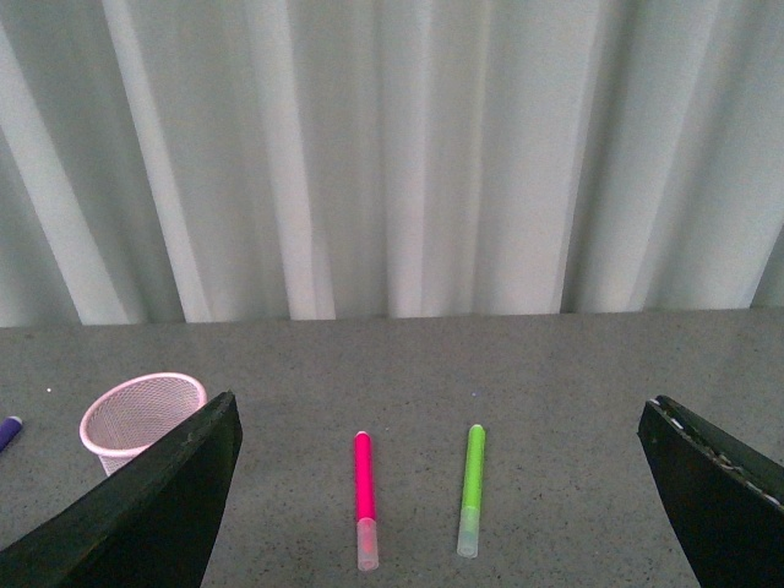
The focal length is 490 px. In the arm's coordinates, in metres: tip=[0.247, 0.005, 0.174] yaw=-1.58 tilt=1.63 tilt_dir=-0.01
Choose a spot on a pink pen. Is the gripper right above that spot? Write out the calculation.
Pink pen: at (364, 484)
Where the gripper would land: below the picture
Error right in the picture ≈ -0.041 m
Error up in the picture ≈ 0.225 m
Picture right, in the arm's axes = (cos(yaw), sin(yaw)) = (cos(-1.58), sin(-1.58)) = (-0.009, -1.000)
Picture up, in the arm's axes = (-sin(yaw), cos(yaw)) = (1.000, -0.009)
Move = error right × picture right + error up × picture up = -0.041 × (-0.009, -1.000) + 0.225 × (1.000, -0.009) = (0.225, 0.039) m
New position = tip + move = (0.247, 0.005) + (0.225, 0.039) = (0.472, 0.044) m
Length of the move = √(0.225² + 0.039²) = 0.228 m
Lined up (within 0.02 m)? 0.228 ≥ 0.02, so no
